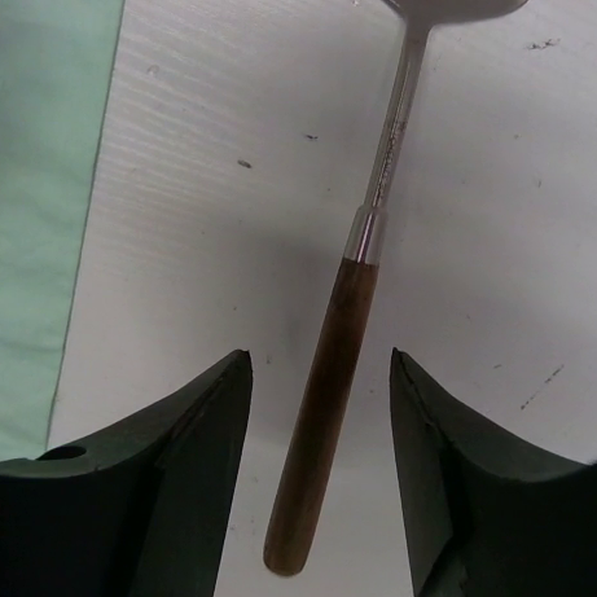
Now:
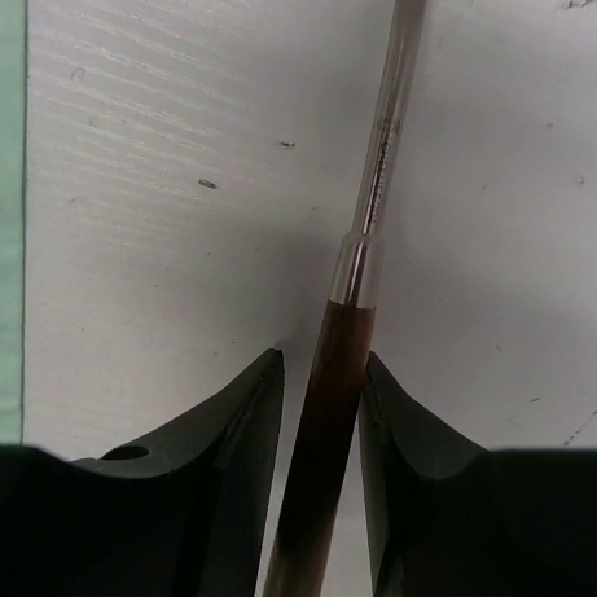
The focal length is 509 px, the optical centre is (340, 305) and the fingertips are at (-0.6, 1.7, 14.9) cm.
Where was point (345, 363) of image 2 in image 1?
[353, 308]
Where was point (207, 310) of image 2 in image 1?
[233, 269]
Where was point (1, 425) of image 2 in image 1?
[44, 361]
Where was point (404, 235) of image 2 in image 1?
[399, 217]
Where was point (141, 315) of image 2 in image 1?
[177, 270]
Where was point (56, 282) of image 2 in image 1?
[110, 238]
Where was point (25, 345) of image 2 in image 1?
[75, 290]
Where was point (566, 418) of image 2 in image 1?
[523, 384]
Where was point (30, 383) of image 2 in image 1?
[74, 326]
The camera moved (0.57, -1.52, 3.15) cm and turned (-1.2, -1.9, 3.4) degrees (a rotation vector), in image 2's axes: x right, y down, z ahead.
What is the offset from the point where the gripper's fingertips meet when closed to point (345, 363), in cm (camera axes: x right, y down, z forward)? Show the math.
Same point in image 1: (353, 308)
Lens distortion: small
Without the rotation = (353, 308) rotated by (1.2, 1.9, -3.4) degrees = (370, 296)
Shift in y = 296 - 363 = -67 px
Pixels from centre = 296 - 305 = -9 px
Depth = (focal length × move down - pixels from centre × move ahead) / shift = (509 × (-1.52) - (-9) × 3.15) / (-67) = (-773.68 - (-28.35)) / (-67) = -745.33 / (-67) = 11.1 cm
Right of the camera = (x - centre x) × depth / focal length = (345 - 340) × 11.1 / 509 = 0.1 cm
Down from the camera = (y - centre y) × depth / focal length = (363 - 305) × 11.1 / 509 = 1.3 cm
Offset = (right, down, depth) - fingertips = (0.1, 1.3, 11.1) - (-0.6, 1.7, 14.9) = (0.7, -0.4, -3.8) cm
Between the fingers? no
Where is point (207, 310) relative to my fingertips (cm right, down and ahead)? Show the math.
Same point in image 1: (233, 269)
Lens distortion: small
Without the rotation = (233, 269) rotated by (1.2, 1.9, -3.4) degrees = (248, 264)
Shift in y = 264 - 310 = -46 px
Pixels from centre = 264 - 305 = -41 px
Depth = (focal length × move down - pixels from centre × move ahead) / shift = (509 × (-1.52) - (-41) × 3.15) / (-46) = (-773.68 - (-129.15)) / (-46) = -644.53 / (-46) = 14.0 cm
Right of the camera = (x - centre x) × depth / focal length = (207 - 340) × 14.0 / 509 = -3.7 cm
Down from the camera = (y - centre y) × depth / focal length = (310 - 305) × 14.0 / 509 = 0.1 cm
Offset = (right, down, depth) - fingertips = (-3.7, 0.1, 14.0) - (-0.6, 1.7, 14.9) = (-3.1, -1.6, -0.9) cm
Between the fingers? maybe
